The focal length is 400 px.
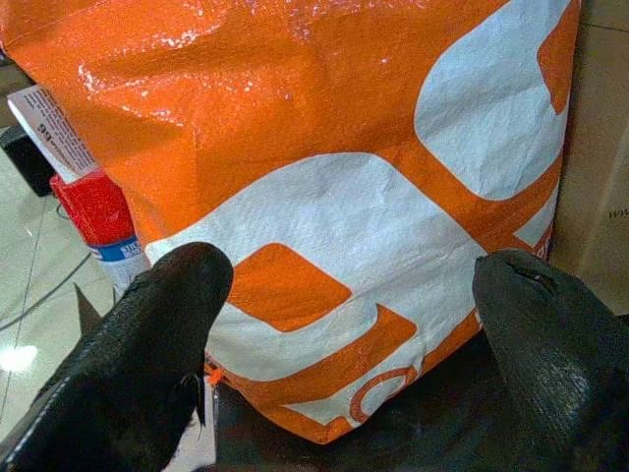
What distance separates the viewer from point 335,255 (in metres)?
0.22

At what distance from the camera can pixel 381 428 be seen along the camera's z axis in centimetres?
32.7

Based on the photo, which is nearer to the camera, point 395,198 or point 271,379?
point 395,198

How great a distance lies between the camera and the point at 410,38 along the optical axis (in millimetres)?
172

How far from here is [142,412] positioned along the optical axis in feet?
0.20

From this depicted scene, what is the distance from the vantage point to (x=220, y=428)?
343mm

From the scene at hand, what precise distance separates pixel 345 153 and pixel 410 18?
6.3 cm

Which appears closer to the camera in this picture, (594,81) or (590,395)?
(590,395)

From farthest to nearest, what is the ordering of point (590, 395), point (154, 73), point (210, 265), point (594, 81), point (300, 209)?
point (594, 81)
point (300, 209)
point (154, 73)
point (210, 265)
point (590, 395)

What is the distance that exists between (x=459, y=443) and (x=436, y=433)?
0.70 inches

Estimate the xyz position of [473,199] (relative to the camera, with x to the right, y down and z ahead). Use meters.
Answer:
(0.091, -0.022, 0.234)

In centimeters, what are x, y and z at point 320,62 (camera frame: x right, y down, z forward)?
(0.1, -7.3, 16.8)

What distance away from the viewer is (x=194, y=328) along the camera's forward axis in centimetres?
7.8

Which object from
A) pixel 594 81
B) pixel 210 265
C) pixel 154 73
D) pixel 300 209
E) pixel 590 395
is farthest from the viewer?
pixel 594 81

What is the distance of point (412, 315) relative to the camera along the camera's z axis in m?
0.26

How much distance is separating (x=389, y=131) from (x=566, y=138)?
0.564 feet

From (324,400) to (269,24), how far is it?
0.774 feet

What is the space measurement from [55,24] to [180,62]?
5.5cm

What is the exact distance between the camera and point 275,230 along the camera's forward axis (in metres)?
0.21

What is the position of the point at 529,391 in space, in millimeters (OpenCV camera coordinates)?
(39, 28, 73)

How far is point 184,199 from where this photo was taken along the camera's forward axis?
0.636ft

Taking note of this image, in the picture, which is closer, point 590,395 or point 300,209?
point 590,395

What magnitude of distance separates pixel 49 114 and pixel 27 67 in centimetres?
2.3
